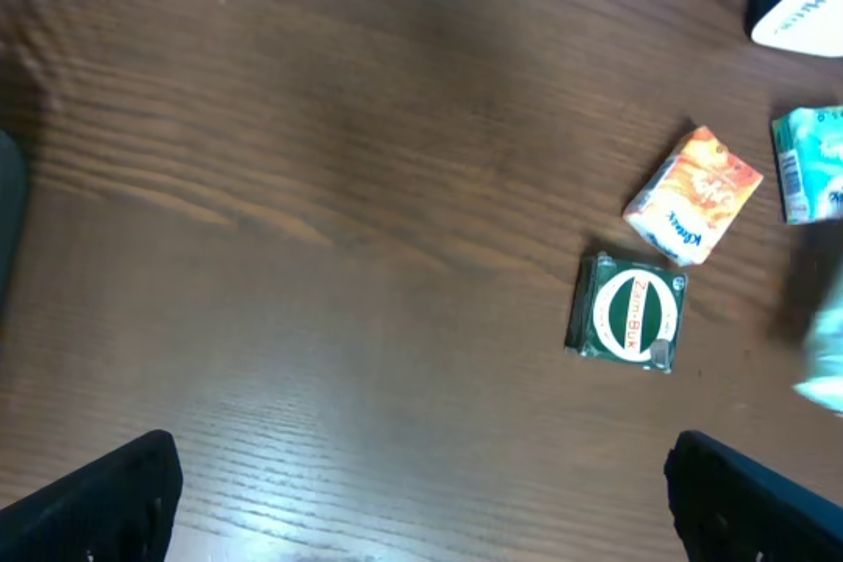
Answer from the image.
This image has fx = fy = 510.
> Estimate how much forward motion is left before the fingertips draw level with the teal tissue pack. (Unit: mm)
The forward offset of the teal tissue pack from the gripper's fingertips along the gripper's axis is 259 millimetres.
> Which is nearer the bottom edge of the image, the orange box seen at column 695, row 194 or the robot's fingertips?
The robot's fingertips are nearer the bottom of the image than the orange box seen at column 695, row 194.
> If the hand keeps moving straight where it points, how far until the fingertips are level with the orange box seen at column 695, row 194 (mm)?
In the gripper's forward direction, the gap from the tips to the orange box measures 238 millimetres.
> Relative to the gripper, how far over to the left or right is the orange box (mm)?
I need to move sideways to line up with the orange box, and the move is 173 millimetres right.
